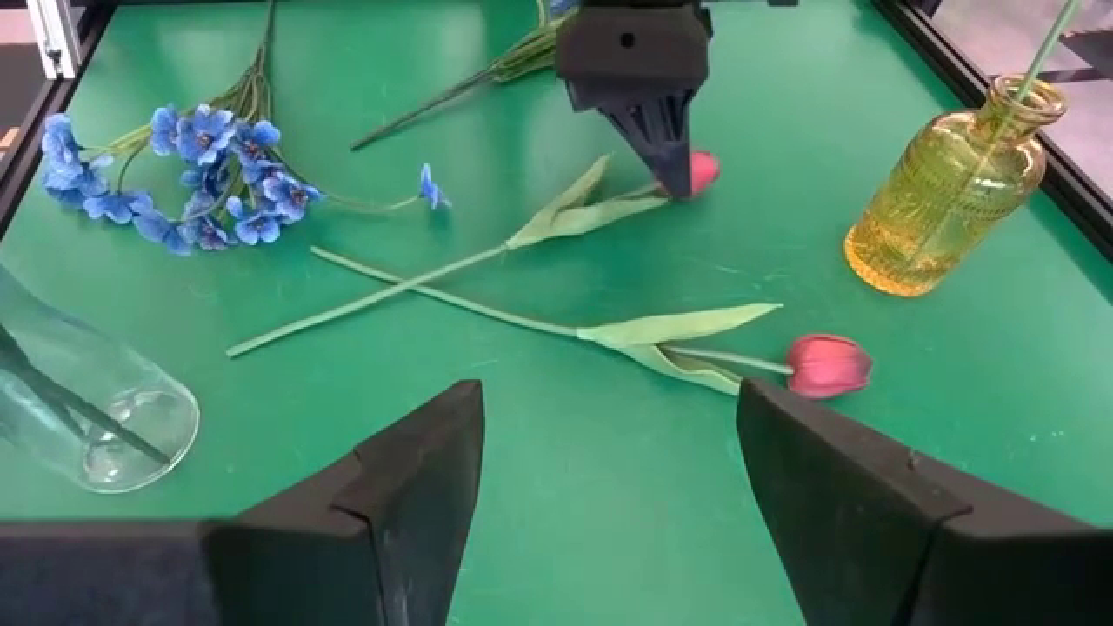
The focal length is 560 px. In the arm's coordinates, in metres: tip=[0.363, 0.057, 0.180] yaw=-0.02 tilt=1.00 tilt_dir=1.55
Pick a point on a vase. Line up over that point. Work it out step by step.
Vase: pixel (98, 414)
Spot straight below the gripper: (567, 593)
Gap right in the picture ≈ -0.202 m
Gap up in the picture ≈ 0.056 m
Picture right, in the arm's axes = (cos(yaw), sin(yaw)) = (cos(-0.02), sin(-0.02)) = (1.000, -0.020)
Picture up, in the arm's axes = (-sin(yaw), cos(yaw)) = (0.020, 1.000)
Move = gap right × picture right + gap up × picture up = -0.202 × (1.000, -0.020) + 0.056 × (0.020, 1.000) = (-0.201, 0.060) m
Target = tip + move = (0.363, 0.057) + (-0.201, 0.060) = (0.162, 0.117) m
Distance to move = √((-0.201)² + 0.060²) = 0.210 m
Already lined up (within 0.02 m)? 0.210 ≥ 0.02, so no
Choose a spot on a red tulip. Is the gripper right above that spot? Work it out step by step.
Red tulip: pixel (828, 359)
Spot straight below the gripper: (567, 593)
Gap right in the picture ≈ 0.139 m
Gap up in the picture ≈ 0.109 m
Picture right, in the arm's axes = (cos(yaw), sin(yaw)) = (cos(-0.02), sin(-0.02)) = (1.000, -0.020)
Picture up, in the arm's axes = (-sin(yaw), cos(yaw)) = (0.020, 1.000)
Move = gap right × picture right + gap up × picture up = 0.139 × (1.000, -0.020) + 0.109 × (0.020, 1.000) = (0.141, 0.106) m
Target = tip + move = (0.363, 0.057) + (0.141, 0.106) = (0.504, 0.163) m
Distance to move = √(0.141² + 0.106²) = 0.176 m
Lined up (within 0.02 m)? 0.176 ≥ 0.02, so no
